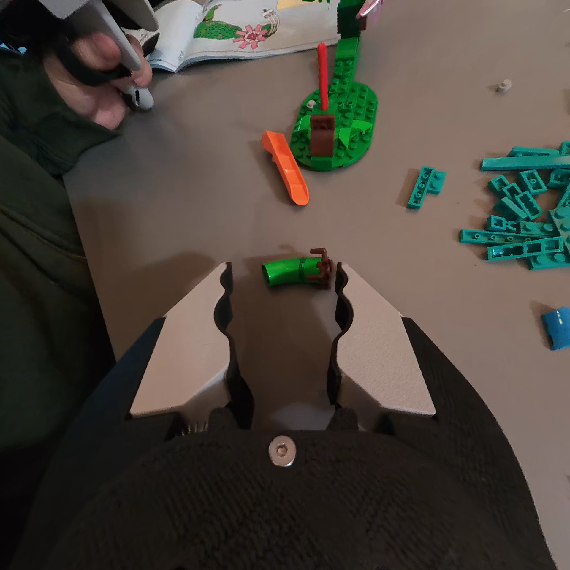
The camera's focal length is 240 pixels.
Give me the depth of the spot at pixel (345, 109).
about 183 mm
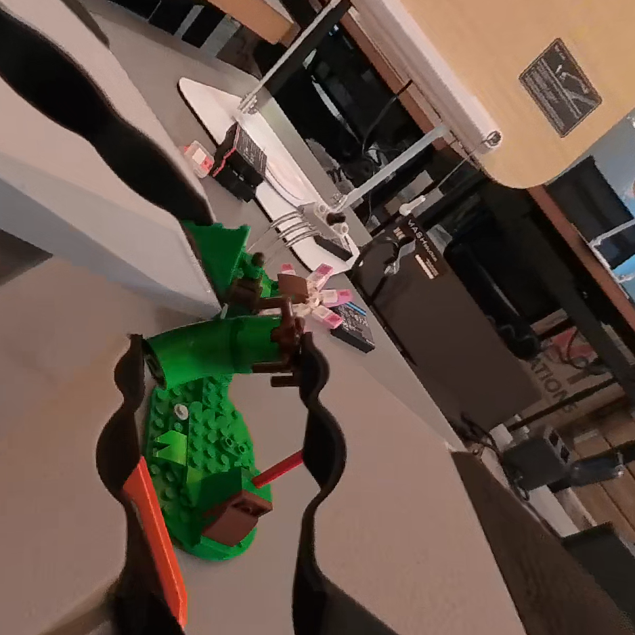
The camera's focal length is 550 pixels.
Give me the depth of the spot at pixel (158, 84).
about 473 mm
